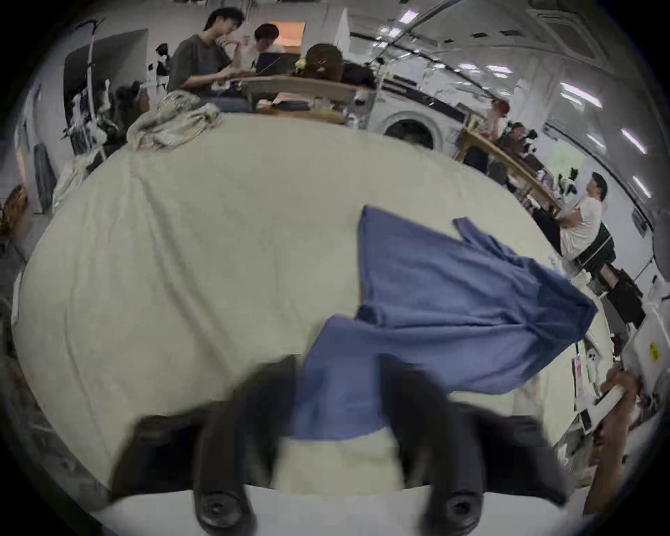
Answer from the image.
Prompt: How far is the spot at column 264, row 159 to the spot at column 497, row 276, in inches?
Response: 20.6 inches.

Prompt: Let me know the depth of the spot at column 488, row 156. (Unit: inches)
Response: 56.6 inches.

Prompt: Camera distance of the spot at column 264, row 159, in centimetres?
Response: 37.2 centimetres.

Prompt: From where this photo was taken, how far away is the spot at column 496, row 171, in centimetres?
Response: 168.3 centimetres.

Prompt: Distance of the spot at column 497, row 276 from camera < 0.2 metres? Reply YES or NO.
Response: NO.

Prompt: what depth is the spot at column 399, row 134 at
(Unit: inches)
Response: 41.2 inches.

